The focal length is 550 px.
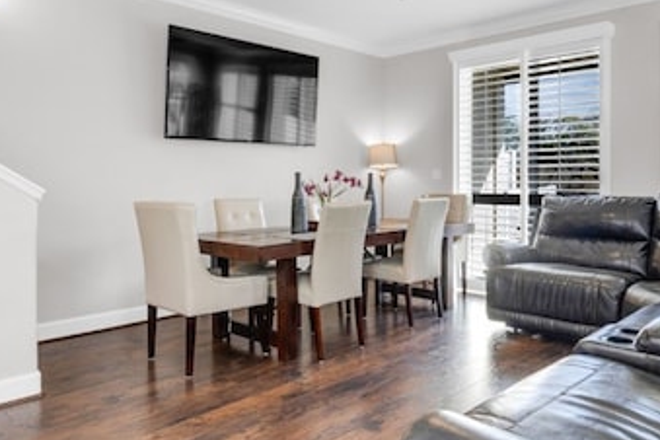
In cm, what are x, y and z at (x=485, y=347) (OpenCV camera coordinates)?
(102, 82, 352)

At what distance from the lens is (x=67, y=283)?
13.4 ft

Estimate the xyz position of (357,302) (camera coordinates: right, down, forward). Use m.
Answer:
(0.20, 0.54, 3.70)

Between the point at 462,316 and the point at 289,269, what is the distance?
1727 mm

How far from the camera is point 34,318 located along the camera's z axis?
296 centimetres

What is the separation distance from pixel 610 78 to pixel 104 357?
171 inches

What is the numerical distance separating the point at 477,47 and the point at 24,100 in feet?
12.9

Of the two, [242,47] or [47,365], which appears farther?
[242,47]

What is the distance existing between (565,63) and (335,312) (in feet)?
9.89

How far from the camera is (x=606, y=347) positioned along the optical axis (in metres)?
1.91

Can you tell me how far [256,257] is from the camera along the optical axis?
3.13 m

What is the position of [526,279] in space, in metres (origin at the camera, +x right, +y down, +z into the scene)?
(1.31, 0.39, 3.55)

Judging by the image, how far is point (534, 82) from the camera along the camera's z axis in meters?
4.96

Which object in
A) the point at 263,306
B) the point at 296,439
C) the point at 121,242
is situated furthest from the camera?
the point at 121,242

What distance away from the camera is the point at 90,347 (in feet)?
12.5

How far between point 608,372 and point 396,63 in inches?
198

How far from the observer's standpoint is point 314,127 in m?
5.55

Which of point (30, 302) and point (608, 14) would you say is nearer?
point (30, 302)

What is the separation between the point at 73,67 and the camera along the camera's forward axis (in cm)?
408

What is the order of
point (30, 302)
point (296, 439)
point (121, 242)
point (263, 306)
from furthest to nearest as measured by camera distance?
1. point (121, 242)
2. point (263, 306)
3. point (30, 302)
4. point (296, 439)

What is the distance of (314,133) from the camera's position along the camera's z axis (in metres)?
5.56

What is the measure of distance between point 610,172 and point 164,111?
12.2ft

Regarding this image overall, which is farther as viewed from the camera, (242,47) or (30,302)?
(242,47)
